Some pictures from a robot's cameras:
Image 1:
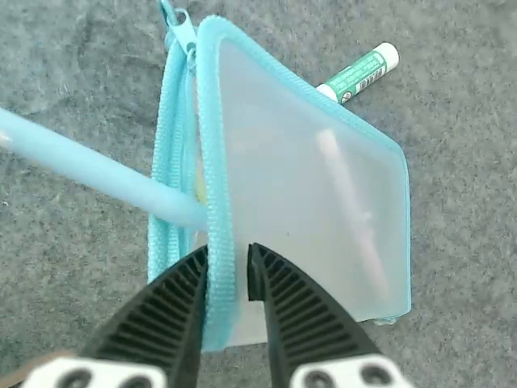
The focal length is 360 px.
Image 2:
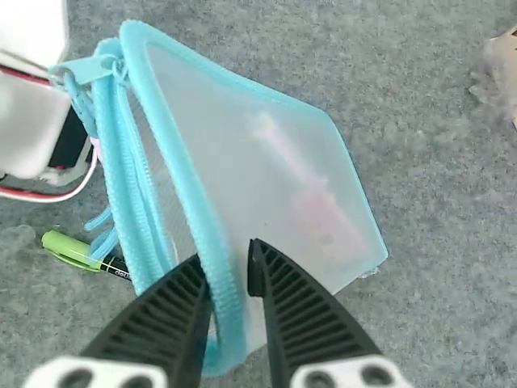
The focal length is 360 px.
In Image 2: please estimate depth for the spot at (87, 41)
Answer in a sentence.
Looking through the camera, the spot at (87, 41) is about 10.6 in away.
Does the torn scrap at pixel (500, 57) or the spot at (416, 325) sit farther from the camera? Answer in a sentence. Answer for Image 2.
For the torn scrap at pixel (500, 57) versus the spot at (416, 325), the deeper object is the torn scrap at pixel (500, 57).
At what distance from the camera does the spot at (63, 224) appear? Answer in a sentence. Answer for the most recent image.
The spot at (63, 224) lies at roughly 9.4 in from the camera.
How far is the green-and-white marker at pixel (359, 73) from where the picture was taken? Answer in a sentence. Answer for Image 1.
Looking through the camera, the green-and-white marker at pixel (359, 73) is about 9.9 in away.
